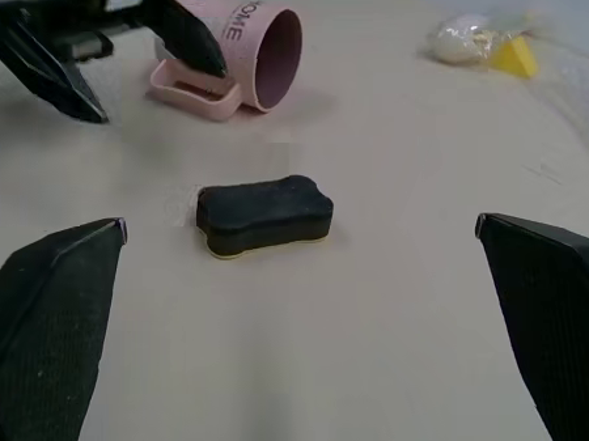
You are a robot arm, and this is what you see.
**Someone directly in front of the camera, looking back at it, wants to face the small yellow block near (515, 58). Should they turn left or right?**
left

**To get the small yellow block near (515, 58) sharp after focusing on the pale pink mug near (258, 34), would the focus have to move farther out?**
yes

**If the small yellow block near (515, 58) were shoved straight toward the pale pink mug near (258, 34), which way would it slide in the camera's view, right or left?**
left

**Which direction should the pale pink mug near (258, 34) be pushed, away from the camera or toward the camera, so it ends up the same distance from the lens as the small yellow block near (515, 58)?**
away from the camera

